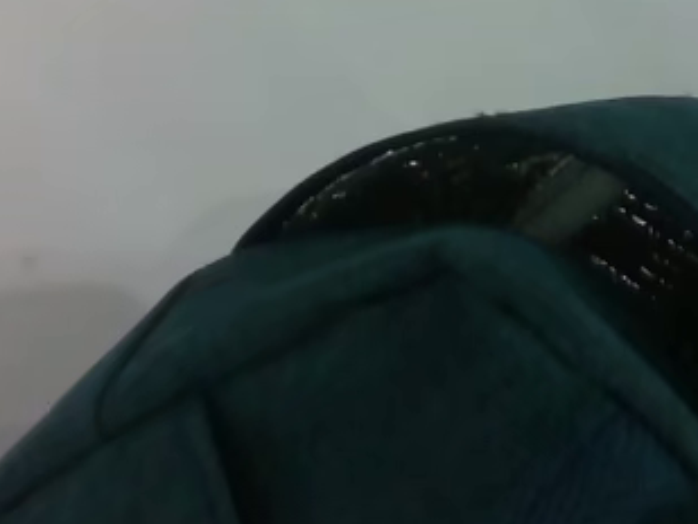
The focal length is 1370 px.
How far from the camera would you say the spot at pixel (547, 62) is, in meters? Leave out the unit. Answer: 0.523
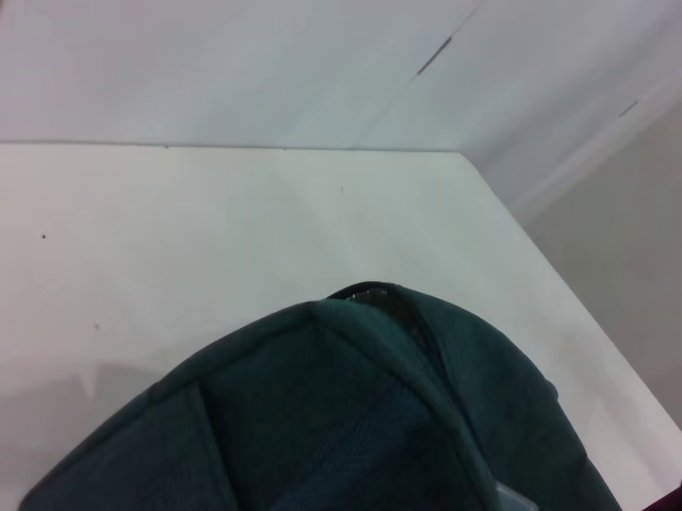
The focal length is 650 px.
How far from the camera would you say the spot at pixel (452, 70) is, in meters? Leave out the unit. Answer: 0.612
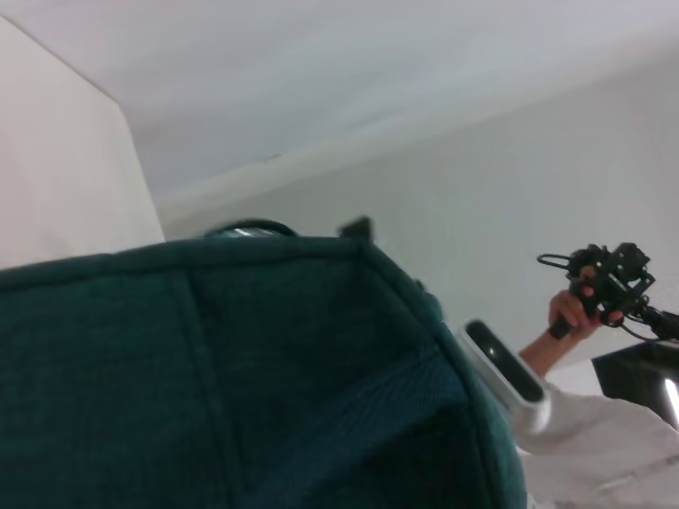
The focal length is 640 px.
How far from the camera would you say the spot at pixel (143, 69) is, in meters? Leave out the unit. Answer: 0.704
